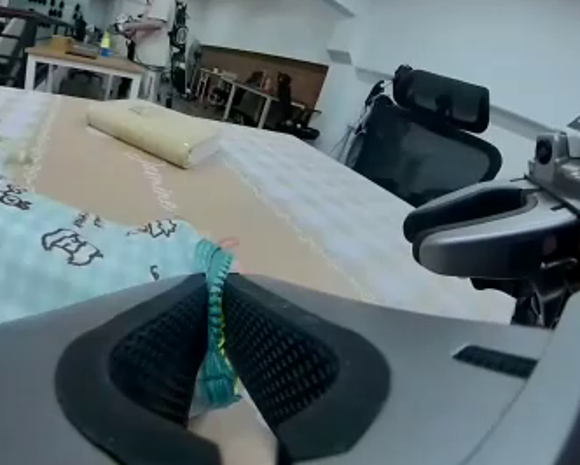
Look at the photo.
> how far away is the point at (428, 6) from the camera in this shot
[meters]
around 2.45 metres
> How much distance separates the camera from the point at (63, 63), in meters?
around 0.98 metres
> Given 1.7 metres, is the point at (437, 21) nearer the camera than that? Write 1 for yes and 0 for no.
0
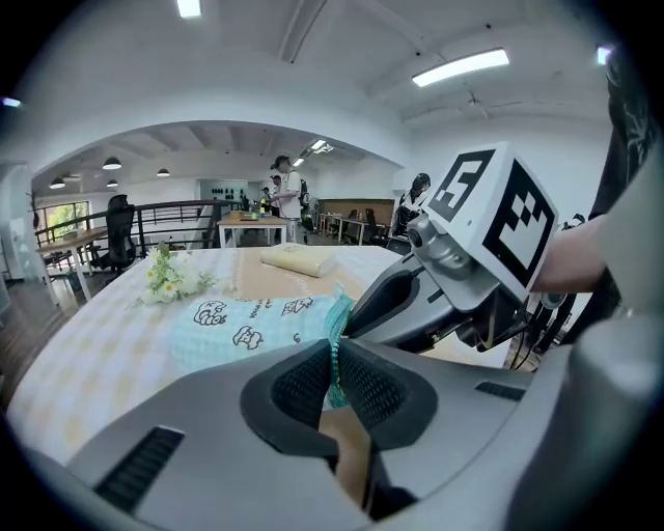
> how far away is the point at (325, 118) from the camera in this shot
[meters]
around 2.14 metres
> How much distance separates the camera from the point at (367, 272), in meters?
around 0.54 metres
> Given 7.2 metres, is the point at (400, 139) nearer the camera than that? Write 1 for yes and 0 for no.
1
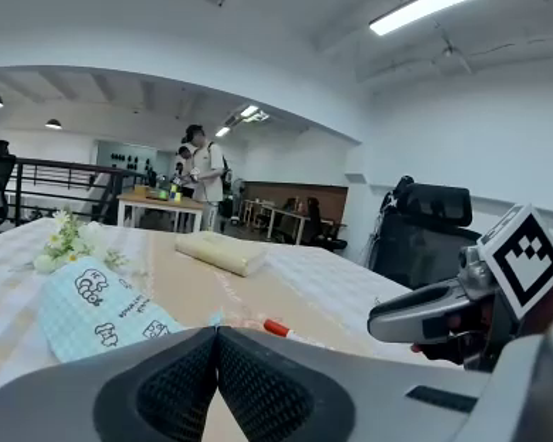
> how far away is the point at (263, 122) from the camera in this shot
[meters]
around 5.58 metres
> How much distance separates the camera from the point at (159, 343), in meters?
around 0.08 metres
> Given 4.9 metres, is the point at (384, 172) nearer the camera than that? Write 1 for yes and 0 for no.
1
